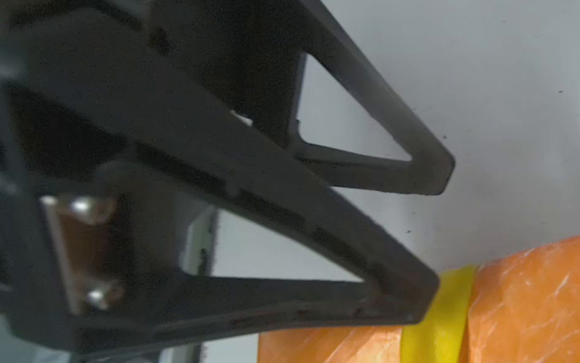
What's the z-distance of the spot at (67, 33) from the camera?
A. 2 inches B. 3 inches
B.
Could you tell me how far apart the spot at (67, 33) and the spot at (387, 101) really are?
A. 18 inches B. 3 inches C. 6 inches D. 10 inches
B.
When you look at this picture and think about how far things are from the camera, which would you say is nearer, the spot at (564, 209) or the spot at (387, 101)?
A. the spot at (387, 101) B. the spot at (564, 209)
A.
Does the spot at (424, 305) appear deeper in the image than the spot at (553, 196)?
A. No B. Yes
A.
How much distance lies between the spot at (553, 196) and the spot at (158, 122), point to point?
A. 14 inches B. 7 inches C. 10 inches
B.
